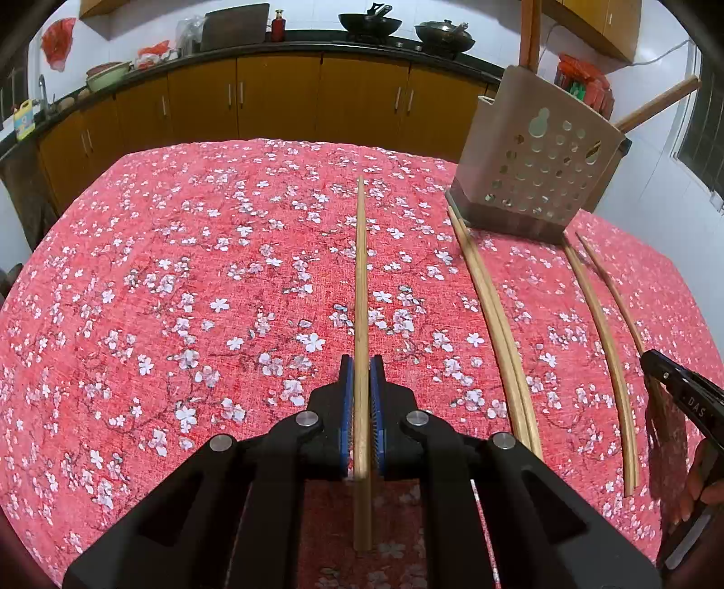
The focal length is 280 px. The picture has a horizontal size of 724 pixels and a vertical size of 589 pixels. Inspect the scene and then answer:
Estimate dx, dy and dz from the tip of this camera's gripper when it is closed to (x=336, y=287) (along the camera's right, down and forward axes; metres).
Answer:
(-0.014, -0.038, 0.031)

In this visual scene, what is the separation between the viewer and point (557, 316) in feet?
0.568

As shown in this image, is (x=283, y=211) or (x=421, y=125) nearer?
(x=283, y=211)

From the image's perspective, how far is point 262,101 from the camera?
981mm

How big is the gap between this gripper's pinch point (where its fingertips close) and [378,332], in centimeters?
2.3

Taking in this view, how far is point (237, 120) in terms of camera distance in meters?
1.034

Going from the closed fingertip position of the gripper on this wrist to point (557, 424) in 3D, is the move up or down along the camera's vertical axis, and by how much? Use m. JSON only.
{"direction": "down", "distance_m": 0.041}

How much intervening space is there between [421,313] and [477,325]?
0.036 meters

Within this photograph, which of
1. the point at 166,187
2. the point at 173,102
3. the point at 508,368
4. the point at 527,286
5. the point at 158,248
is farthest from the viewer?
the point at 173,102

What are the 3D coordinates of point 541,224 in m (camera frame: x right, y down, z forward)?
(0.174, -0.067, 0.223)

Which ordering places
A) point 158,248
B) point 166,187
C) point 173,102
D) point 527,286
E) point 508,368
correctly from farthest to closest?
point 173,102 → point 166,187 → point 527,286 → point 158,248 → point 508,368

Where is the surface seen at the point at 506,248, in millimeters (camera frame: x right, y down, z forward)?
(125, -39, 215)

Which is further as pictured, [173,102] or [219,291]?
[173,102]

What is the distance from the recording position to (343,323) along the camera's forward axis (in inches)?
5.78

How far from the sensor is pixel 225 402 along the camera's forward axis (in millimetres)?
110

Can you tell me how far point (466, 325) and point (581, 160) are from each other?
181 mm

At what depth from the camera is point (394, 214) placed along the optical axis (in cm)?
21.9

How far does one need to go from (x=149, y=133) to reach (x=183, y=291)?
61.01 inches

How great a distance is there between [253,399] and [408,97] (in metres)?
1.319

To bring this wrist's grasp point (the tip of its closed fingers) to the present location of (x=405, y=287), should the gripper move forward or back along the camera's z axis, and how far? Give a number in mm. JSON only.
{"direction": "forward", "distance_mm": 39}

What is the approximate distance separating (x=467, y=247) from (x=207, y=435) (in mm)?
203

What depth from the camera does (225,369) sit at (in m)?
0.120

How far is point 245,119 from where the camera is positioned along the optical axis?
3.415 feet

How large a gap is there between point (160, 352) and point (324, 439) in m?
0.107

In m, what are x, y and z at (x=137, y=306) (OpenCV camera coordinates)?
(-0.137, 0.007, 0.130)

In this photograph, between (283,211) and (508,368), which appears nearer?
(508,368)

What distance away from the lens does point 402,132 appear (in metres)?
1.157
